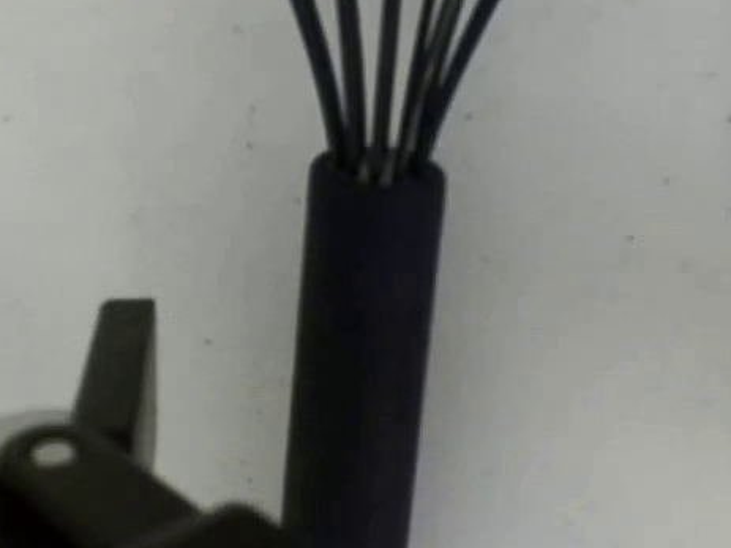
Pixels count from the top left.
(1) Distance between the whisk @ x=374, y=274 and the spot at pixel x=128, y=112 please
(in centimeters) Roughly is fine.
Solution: The distance from the whisk @ x=374, y=274 to the spot at pixel x=128, y=112 is 6 cm.
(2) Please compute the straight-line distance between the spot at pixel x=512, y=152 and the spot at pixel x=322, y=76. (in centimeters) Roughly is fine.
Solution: The segment joining the spot at pixel x=512, y=152 and the spot at pixel x=322, y=76 has a length of 3 cm.
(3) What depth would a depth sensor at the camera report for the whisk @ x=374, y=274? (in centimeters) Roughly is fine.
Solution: Measured from the camera, the whisk @ x=374, y=274 is 19 cm away.
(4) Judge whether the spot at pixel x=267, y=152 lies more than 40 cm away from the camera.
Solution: no
